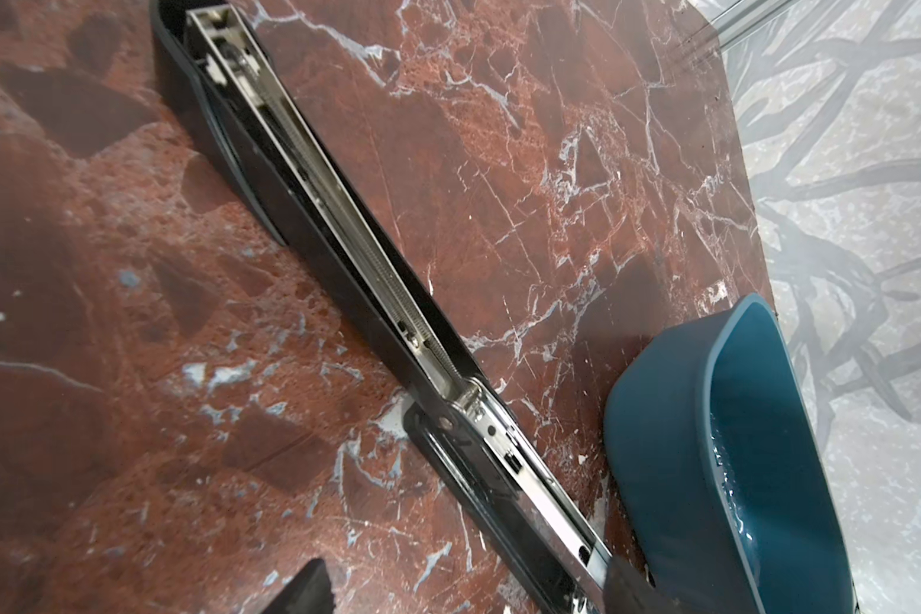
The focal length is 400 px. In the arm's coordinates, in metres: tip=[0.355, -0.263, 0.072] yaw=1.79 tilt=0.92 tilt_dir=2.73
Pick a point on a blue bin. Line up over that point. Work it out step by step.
Blue bin: at (707, 432)
Where the gripper would land: (351, 539)
Error right in the image ≈ 0.139 m
Error up in the image ≈ 0.036 m
Image right, in the arm's axes = (cos(yaw), sin(yaw)) = (cos(1.79), sin(1.79)) = (-0.217, 0.976)
Image up, in the arm's axes = (-sin(yaw), cos(yaw)) = (-0.976, -0.217)
Move = error right × image right + error up × image up = 0.139 × (-0.217, 0.976) + 0.036 × (-0.976, -0.217) = (-0.065, 0.128) m
Target = tip + move = (0.355, -0.263) + (-0.065, 0.128) = (0.290, -0.135) m
Length of the move = √((-0.065)² + 0.128²) = 0.144 m
Lined up before moving (within 0.02 m)? 0.144 ≥ 0.02, so no
